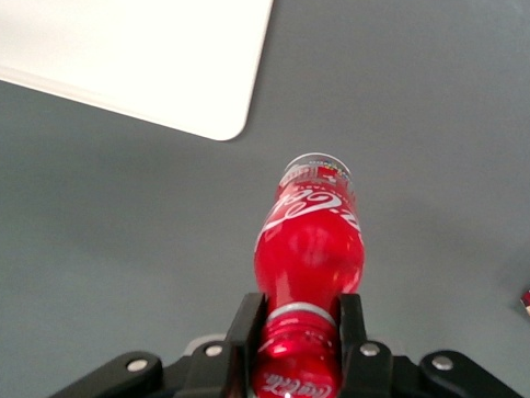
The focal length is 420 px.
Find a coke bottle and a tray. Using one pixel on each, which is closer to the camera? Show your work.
Coke bottle: pixel (306, 293), depth ~ 15.0 cm
Tray: pixel (134, 8), depth ~ 52.7 cm
Compare the depths: 15.0 < 52.7
Closer to the camera: coke bottle
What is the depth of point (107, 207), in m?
0.607
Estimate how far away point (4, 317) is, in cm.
66.9
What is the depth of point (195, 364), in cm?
10.3
